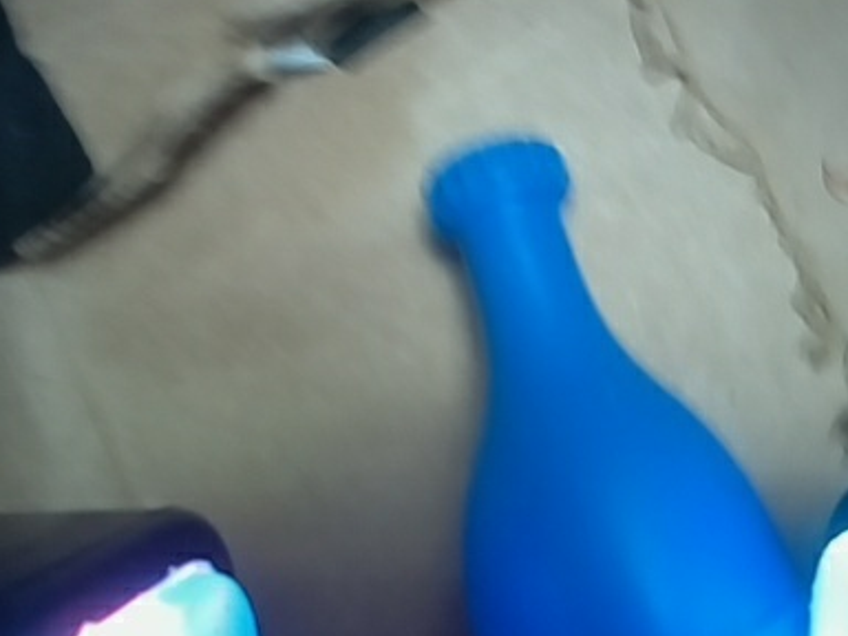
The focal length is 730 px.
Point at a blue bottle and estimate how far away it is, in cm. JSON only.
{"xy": [634, 595], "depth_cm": 6.7}
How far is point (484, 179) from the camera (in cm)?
8.3
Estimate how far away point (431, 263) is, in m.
0.096
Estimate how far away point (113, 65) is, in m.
0.099
